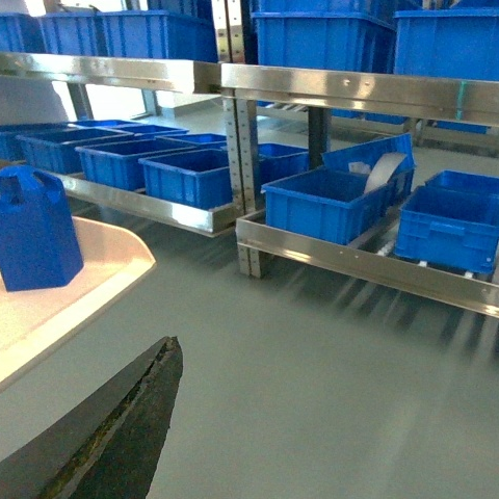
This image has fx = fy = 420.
Question: What distance lies between the tray at pixel x=43, y=321 and the tips of the gripper, in inches?
Answer: 9.9 inches

